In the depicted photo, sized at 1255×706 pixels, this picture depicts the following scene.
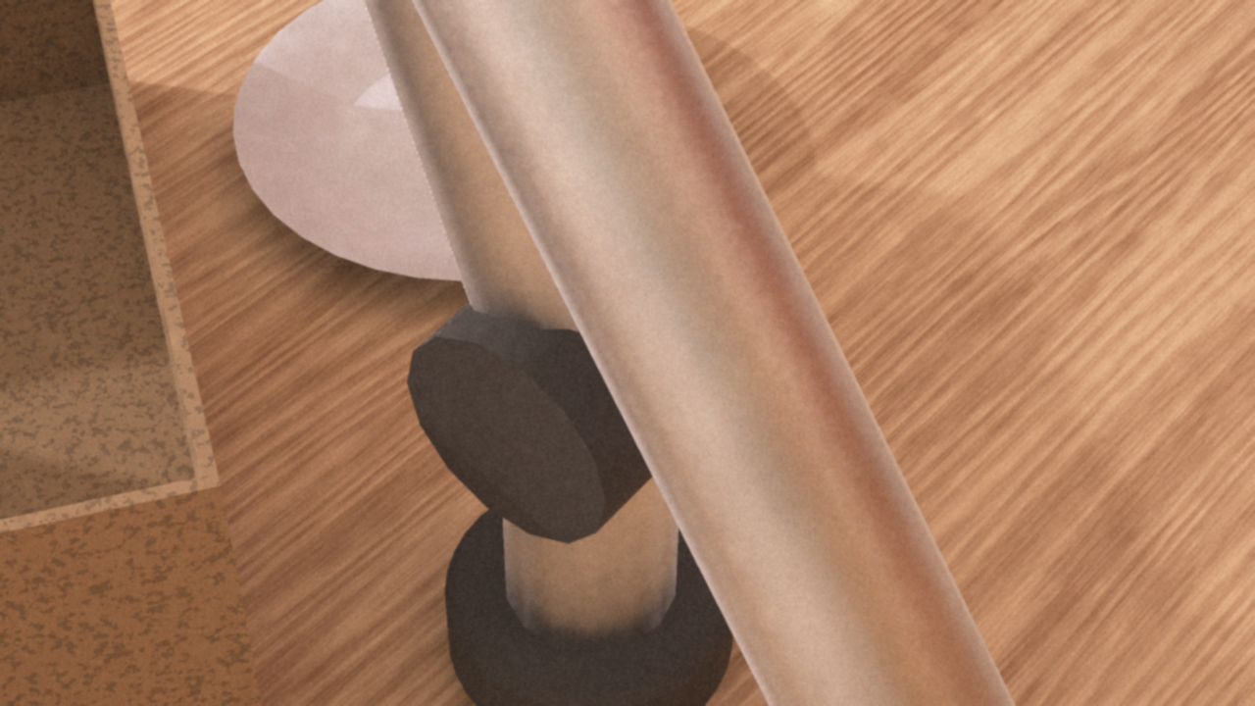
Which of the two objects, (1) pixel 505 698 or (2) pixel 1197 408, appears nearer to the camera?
(1) pixel 505 698

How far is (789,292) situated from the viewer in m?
0.604

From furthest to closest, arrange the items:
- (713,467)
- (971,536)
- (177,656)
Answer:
(971,536) > (177,656) > (713,467)

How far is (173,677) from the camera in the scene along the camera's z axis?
737 mm

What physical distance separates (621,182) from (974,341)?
0.397 metres

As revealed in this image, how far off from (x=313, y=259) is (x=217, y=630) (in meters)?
0.286

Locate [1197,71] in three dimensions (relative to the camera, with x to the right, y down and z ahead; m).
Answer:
(0.271, -0.134, 1.073)

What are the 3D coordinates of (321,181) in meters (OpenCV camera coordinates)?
(-0.136, -0.076, 1.001)

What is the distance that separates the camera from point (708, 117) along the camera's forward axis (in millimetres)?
599

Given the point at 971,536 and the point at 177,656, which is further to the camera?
the point at 971,536

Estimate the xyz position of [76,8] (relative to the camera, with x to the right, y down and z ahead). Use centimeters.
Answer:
(-24.8, -15.5, 101.8)

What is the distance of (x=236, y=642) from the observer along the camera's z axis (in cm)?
73.4

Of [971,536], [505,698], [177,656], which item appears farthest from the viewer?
[971,536]

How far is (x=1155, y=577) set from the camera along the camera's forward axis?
870mm

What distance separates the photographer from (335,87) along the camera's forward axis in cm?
104.5

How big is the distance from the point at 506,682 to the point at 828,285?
264 mm

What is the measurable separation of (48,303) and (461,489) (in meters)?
0.204

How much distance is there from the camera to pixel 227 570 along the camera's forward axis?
0.706 metres

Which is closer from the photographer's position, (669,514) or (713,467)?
(713,467)

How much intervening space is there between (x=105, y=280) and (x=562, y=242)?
0.421 m

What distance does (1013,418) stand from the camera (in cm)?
92.4

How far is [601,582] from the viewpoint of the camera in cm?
77.2

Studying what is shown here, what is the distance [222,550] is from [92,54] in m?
0.412
